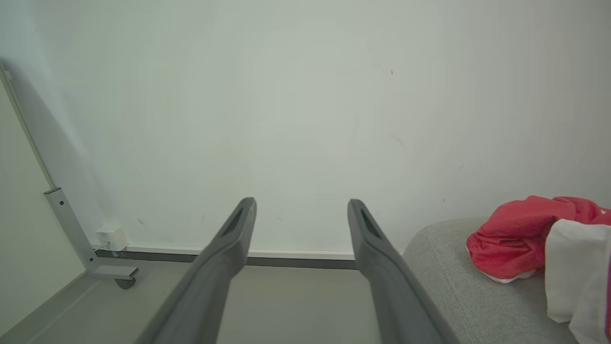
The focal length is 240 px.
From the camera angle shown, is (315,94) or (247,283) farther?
(247,283)

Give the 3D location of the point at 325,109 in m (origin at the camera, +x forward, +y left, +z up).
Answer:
(0.593, -0.057, 0.208)

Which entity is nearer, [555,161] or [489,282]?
[489,282]

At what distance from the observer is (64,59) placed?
651mm

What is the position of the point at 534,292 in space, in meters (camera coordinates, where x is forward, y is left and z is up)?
(0.246, -0.261, -0.115)

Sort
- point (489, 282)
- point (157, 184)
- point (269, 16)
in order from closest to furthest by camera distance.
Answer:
point (489, 282) < point (269, 16) < point (157, 184)

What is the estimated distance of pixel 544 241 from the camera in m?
0.247

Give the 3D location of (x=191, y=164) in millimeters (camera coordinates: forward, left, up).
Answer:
(727, 350, 82)

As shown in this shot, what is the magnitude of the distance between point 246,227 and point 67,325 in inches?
39.87

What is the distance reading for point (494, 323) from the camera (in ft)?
0.782

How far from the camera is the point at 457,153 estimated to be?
1.906 feet

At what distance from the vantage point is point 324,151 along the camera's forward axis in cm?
63.8

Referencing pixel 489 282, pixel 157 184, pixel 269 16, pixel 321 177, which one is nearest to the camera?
pixel 489 282

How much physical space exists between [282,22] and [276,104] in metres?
0.184

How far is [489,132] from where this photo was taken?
54.8 centimetres

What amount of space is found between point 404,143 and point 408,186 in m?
0.125

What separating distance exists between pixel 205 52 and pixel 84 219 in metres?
0.867

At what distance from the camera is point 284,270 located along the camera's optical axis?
82.8cm

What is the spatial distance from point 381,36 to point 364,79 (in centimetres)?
9.3

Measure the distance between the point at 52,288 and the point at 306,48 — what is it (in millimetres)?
1017

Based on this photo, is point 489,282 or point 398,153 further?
point 398,153

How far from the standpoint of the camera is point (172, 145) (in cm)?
71.1

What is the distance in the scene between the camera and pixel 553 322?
0.695 feet
